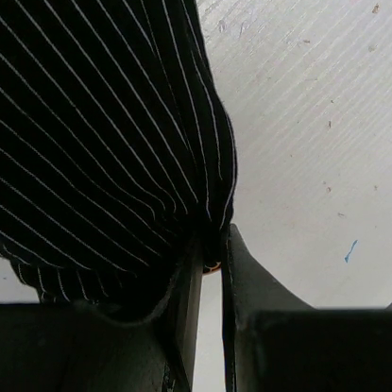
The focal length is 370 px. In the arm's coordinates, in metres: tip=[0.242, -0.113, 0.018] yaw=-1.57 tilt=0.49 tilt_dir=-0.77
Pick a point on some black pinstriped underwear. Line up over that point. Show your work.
Black pinstriped underwear: at (67, 108)
Going straight down, the gripper lands at: (212, 228)
Error right in the picture: about -0.044 m
Error up in the picture: about 0.053 m
Picture right, in the arm's axes = (cos(yaw), sin(yaw)) = (cos(-1.57), sin(-1.57)) = (0.001, -1.000)
Picture up, in the arm's axes = (-sin(yaw), cos(yaw)) = (1.000, 0.001)
Move = error right * picture right + error up * picture up = -0.044 * (0.001, -1.000) + 0.053 * (1.000, 0.001) = (0.053, 0.044) m
Goal = tip + move = (0.242, -0.113) + (0.053, 0.044) = (0.295, -0.069) m
Length of the move = sqrt(0.053^2 + 0.044^2) = 0.069 m
Lined up before the move (within 0.02 m)? 0.069 >= 0.02, so no
